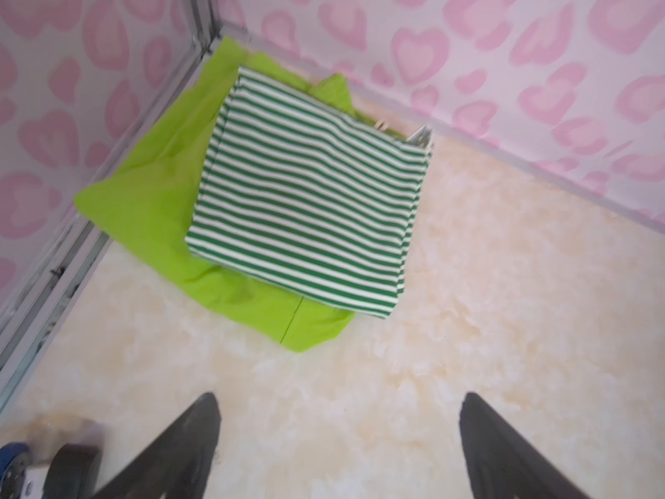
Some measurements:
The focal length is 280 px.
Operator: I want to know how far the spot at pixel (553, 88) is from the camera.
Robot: It's about 331 mm away.
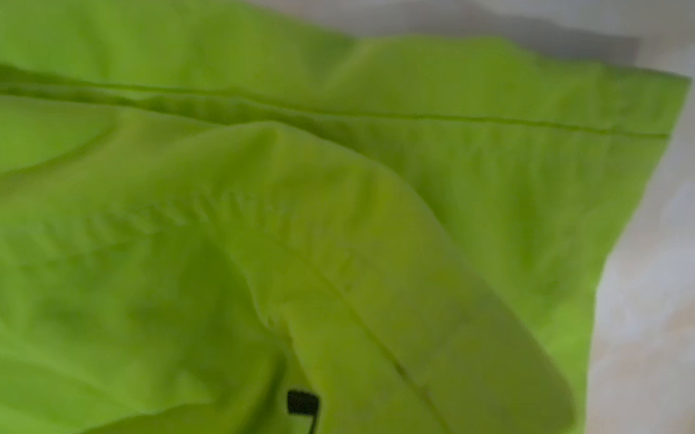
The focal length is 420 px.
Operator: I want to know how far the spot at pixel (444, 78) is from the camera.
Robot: It's about 92 mm away.
